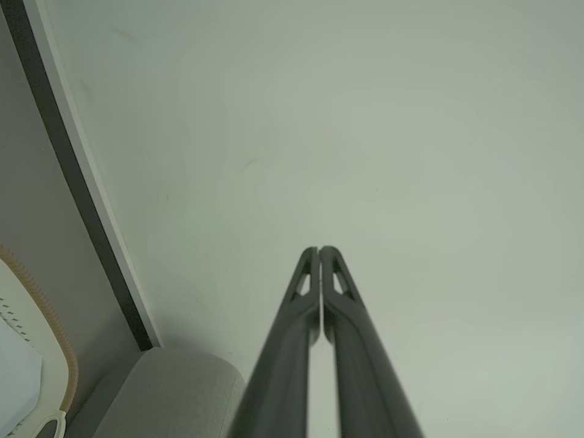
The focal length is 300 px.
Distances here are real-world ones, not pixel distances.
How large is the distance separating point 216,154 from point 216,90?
0.367ft

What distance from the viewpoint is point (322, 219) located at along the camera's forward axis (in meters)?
0.614

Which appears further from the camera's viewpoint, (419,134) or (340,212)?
(340,212)

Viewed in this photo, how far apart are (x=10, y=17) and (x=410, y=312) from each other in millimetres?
964

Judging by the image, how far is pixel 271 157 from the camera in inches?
22.14

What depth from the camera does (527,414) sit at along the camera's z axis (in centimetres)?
87.5

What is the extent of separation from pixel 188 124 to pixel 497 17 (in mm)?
529

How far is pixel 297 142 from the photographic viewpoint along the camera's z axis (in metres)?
0.545

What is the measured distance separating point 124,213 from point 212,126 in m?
0.284

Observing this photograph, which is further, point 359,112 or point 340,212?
point 340,212

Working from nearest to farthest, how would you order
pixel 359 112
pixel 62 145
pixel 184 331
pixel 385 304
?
1. pixel 359 112
2. pixel 62 145
3. pixel 385 304
4. pixel 184 331

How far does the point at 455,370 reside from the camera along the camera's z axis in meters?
0.801

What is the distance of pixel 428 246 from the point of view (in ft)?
2.036

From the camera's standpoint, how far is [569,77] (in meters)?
0.446

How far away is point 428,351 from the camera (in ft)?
2.536

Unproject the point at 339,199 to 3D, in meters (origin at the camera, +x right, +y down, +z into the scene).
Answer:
(0.096, -0.038, 0.589)

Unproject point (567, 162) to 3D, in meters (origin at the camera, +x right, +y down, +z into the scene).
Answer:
(0.514, -0.107, 0.506)

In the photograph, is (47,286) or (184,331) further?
(184,331)

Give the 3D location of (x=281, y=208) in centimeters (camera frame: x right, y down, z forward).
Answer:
(-1.9, -2.2, 61.0)

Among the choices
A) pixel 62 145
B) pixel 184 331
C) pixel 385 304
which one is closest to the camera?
pixel 62 145

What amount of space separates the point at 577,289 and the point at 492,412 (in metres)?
0.545

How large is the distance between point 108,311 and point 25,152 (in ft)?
1.315

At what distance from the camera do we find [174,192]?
0.616 meters
